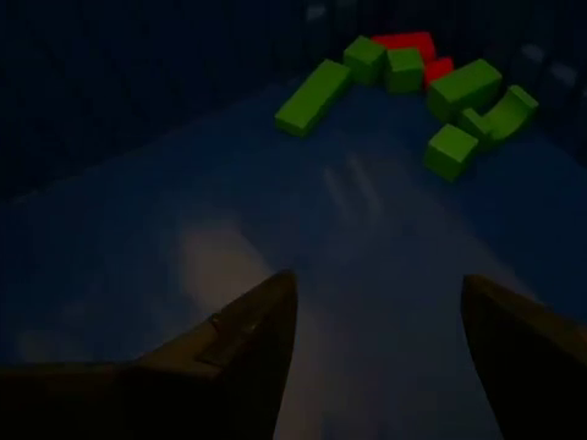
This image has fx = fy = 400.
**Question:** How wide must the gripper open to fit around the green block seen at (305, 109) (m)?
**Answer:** Around 0.033 meters

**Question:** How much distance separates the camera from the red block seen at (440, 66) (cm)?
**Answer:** Around 37.9 centimeters

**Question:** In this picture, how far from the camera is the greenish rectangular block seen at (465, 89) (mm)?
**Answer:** Around 349 millimeters

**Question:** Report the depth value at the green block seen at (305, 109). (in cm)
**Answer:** Around 35.1 centimeters

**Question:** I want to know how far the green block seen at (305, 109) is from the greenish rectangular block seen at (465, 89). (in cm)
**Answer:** Around 14.2 centimeters

